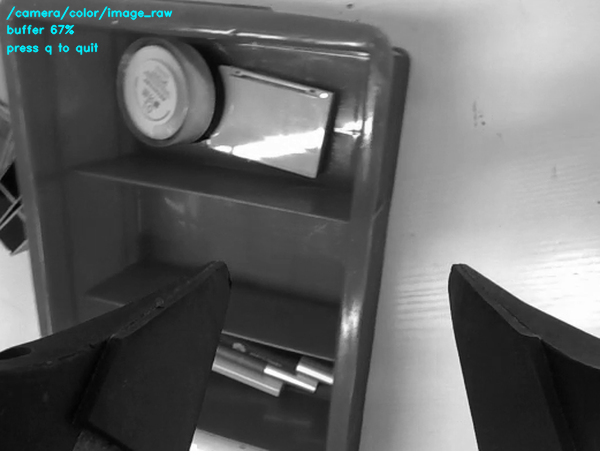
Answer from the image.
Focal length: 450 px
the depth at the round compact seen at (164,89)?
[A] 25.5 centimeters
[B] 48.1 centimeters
A
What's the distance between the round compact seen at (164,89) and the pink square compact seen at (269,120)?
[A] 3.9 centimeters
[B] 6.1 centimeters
B
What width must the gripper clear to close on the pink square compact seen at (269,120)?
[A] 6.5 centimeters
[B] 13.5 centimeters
A
